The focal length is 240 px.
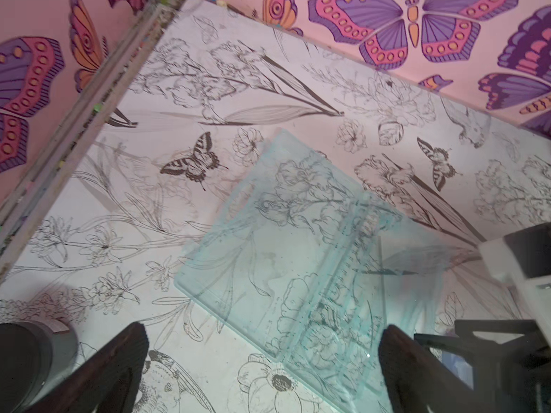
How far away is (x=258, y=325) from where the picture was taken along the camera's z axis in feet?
0.943

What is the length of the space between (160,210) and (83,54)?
0.925 ft

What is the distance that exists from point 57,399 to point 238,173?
0.300 metres

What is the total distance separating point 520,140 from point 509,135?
2.3cm

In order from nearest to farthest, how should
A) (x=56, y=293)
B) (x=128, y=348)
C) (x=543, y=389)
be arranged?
(x=128, y=348)
(x=543, y=389)
(x=56, y=293)

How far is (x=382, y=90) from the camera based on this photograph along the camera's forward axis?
1.525 ft

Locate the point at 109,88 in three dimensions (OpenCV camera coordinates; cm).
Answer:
(-26.3, -17.5, 36.1)

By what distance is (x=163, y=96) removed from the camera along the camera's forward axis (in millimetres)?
359

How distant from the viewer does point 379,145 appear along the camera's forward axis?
419 millimetres

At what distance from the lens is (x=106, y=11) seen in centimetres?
37.3

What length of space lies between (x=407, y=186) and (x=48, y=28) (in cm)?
56.0

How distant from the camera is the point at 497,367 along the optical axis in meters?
0.175

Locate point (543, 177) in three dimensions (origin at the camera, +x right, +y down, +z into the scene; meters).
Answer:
(0.505, -0.052, 0.473)

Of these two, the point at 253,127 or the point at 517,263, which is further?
the point at 253,127

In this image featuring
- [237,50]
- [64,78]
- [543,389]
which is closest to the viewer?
[543,389]

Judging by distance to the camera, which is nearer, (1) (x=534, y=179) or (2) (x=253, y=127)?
(2) (x=253, y=127)

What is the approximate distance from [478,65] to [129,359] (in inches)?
25.52

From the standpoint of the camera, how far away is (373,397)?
11.39 inches

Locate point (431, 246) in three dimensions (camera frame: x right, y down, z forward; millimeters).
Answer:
(236, 57, 374)

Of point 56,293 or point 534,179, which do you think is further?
point 534,179

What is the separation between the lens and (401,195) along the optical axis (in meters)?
0.394

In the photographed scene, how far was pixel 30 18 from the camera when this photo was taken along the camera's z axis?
10.71 inches

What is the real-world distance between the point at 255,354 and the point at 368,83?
0.471 meters
